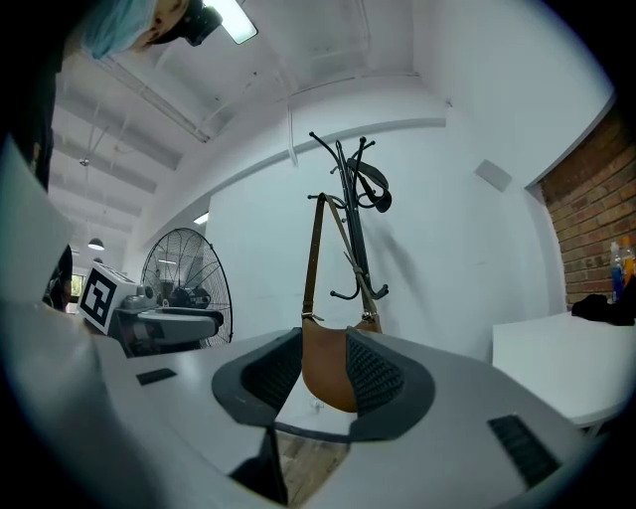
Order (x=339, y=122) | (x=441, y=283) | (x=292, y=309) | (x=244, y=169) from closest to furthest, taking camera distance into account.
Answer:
1. (x=441, y=283)
2. (x=292, y=309)
3. (x=339, y=122)
4. (x=244, y=169)

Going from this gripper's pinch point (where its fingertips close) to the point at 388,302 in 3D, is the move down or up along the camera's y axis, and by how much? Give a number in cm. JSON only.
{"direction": "down", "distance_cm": 19.0}

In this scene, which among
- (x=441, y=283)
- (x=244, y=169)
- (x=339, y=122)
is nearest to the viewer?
(x=441, y=283)

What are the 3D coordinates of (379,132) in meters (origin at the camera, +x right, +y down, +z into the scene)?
(0.439, -0.896, 0.888)

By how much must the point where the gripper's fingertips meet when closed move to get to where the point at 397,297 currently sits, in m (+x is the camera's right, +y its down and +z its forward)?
(0.396, 0.164, 0.575)

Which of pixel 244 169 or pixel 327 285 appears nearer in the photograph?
pixel 327 285

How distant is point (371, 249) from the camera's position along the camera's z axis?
30.22 inches

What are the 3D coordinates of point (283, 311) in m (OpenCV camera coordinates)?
(-0.214, 0.345, 0.854)

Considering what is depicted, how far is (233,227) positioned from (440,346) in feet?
5.21

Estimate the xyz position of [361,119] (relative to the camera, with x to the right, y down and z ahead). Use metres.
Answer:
(0.316, -1.021, 0.895)

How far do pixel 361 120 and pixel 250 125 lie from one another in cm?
132.4

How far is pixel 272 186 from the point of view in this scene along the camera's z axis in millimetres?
1069

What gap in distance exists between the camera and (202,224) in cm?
141.3

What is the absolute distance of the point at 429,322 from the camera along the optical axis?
604mm

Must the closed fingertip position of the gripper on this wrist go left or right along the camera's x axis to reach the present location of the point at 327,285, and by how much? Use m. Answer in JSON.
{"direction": "right", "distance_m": 0.050}

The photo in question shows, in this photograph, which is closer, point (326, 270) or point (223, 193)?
point (326, 270)

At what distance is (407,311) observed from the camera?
0.65 metres

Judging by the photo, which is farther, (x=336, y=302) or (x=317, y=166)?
(x=317, y=166)

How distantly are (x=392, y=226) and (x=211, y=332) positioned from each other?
0.84 meters

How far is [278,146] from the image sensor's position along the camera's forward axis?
3.587ft

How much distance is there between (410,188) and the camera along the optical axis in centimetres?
75.4

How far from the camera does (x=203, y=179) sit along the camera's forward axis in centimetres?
143.5

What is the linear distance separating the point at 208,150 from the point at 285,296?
7.709 ft

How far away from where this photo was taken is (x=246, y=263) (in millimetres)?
1008

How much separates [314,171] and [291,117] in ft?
2.60

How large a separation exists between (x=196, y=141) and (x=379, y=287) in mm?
3429

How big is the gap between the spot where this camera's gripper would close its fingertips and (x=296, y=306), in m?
0.78
